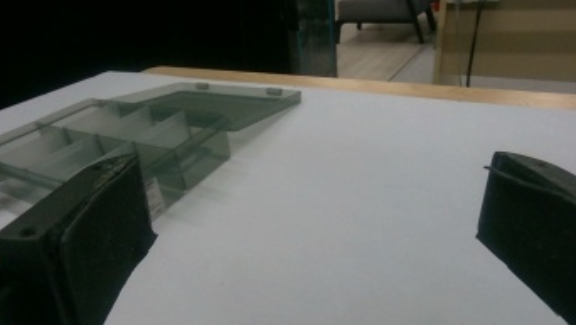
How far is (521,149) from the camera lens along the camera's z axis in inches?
11.13

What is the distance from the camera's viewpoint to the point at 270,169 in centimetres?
31.3

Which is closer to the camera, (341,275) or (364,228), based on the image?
(341,275)

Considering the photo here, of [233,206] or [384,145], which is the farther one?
[384,145]

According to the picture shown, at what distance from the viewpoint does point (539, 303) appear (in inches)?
6.52

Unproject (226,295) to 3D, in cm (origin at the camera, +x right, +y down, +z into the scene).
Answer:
(-3.4, 7.3, 19.7)

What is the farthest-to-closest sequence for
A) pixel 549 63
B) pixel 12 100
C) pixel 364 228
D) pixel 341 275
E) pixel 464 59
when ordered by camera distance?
pixel 464 59 > pixel 549 63 > pixel 12 100 > pixel 364 228 > pixel 341 275

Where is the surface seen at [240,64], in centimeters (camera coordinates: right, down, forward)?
(-14.1, -28.7, 109.2)

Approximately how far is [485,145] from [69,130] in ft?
1.185

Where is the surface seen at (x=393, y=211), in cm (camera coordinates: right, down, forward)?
(6.9, 3.2, 24.0)

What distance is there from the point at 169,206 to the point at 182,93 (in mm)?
268

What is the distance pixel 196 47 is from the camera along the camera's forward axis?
37.08 inches

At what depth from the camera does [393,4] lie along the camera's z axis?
2.927m

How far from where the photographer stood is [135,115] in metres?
0.353

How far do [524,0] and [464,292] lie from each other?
136.3 centimetres

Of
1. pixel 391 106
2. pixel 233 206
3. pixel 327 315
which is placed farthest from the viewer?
pixel 391 106

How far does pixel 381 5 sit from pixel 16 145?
2989 millimetres

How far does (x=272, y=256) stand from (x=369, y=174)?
0.107 metres

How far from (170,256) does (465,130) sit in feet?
0.864

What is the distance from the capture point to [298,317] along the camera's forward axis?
7.01 inches

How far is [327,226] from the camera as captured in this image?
23.7cm

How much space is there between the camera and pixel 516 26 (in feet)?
4.078
